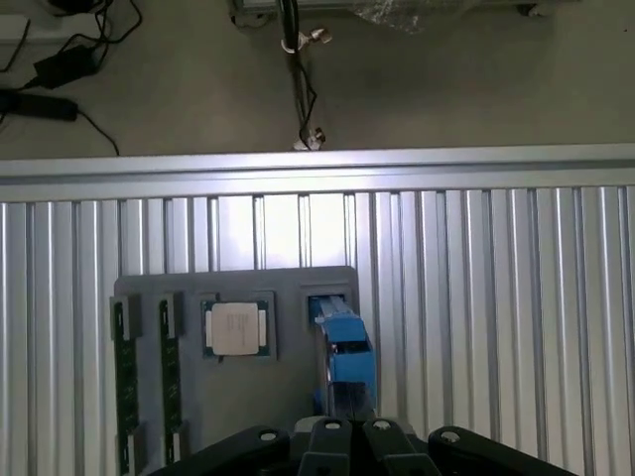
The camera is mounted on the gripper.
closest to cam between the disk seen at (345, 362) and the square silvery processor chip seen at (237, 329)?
The disk.
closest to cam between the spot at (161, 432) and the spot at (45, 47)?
The spot at (161, 432).
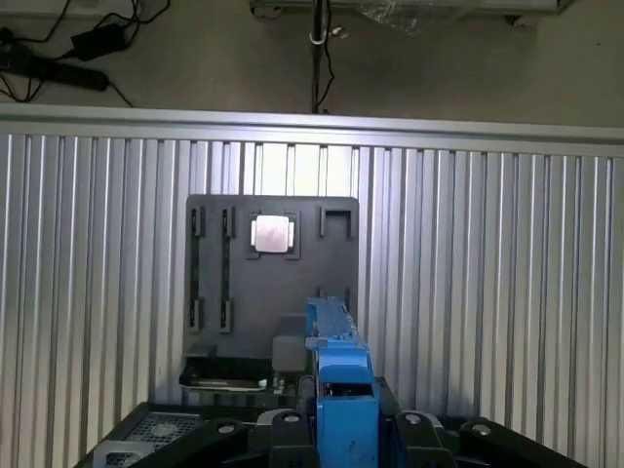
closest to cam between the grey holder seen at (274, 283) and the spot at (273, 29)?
The grey holder seen at (274, 283).
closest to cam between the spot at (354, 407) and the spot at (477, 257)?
The spot at (354, 407).
